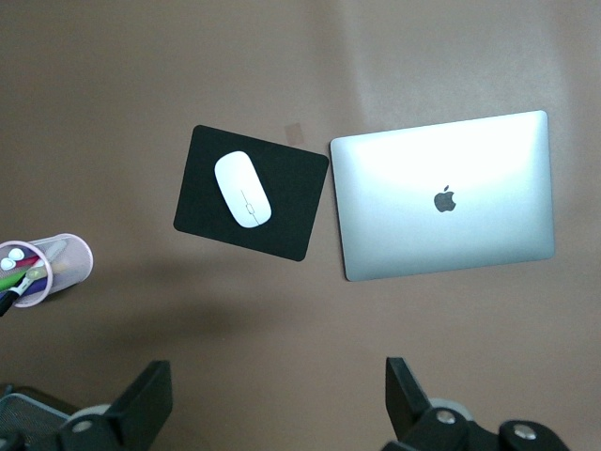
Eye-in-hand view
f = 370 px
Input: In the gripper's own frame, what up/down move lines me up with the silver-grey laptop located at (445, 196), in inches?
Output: up: 3.0
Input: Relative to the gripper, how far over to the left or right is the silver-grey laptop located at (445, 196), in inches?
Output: right: 8.4
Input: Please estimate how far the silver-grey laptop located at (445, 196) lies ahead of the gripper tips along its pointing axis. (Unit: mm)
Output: 364
